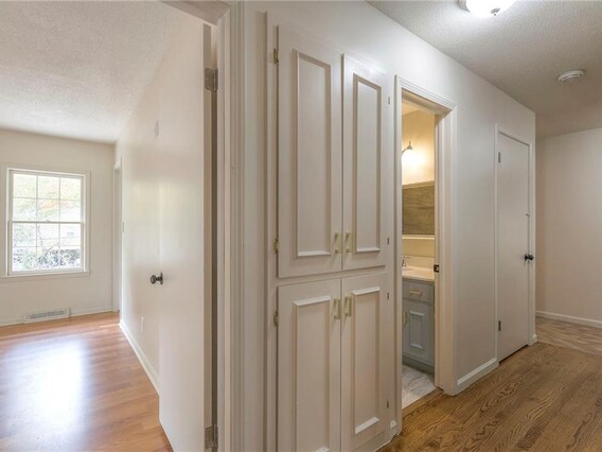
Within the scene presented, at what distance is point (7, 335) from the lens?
344cm

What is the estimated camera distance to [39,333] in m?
3.52

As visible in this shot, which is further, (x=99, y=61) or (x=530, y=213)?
(x=530, y=213)

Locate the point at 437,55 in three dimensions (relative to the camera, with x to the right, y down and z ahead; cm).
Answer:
(94, -118, 220)

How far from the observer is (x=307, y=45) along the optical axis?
1.42 meters

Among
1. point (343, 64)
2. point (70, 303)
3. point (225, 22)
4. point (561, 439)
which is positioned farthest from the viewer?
point (70, 303)

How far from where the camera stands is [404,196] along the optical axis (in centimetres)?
335

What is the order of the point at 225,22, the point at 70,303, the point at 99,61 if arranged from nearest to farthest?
the point at 225,22 < the point at 99,61 < the point at 70,303

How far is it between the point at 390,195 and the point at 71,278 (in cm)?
452

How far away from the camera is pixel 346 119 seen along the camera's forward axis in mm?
1572

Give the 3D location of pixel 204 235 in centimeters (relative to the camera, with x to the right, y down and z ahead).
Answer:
(-43, 4, 135)

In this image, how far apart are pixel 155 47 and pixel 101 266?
3.54 m

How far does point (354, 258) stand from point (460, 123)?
4.98 ft

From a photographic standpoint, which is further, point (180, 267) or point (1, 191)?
point (1, 191)

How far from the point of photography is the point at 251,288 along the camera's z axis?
127cm

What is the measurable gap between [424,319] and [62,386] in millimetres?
2909

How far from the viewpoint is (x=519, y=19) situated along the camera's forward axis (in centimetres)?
191

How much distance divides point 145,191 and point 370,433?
7.78ft

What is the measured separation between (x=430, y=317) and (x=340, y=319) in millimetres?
1299

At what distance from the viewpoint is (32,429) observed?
1862mm

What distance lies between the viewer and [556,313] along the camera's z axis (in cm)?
429

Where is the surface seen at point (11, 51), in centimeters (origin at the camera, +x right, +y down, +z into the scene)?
(-205, -123, 213)

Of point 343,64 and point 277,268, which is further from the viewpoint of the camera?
point 343,64
